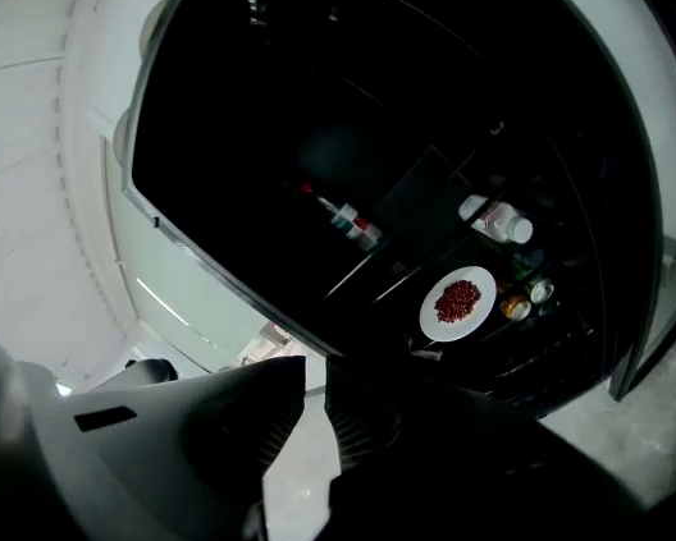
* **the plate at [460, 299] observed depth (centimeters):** 31.5
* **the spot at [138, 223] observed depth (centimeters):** 97.1
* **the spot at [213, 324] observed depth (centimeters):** 146.6
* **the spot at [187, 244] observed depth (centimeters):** 21.0
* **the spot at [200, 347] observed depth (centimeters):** 195.3
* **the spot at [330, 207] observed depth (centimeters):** 41.1
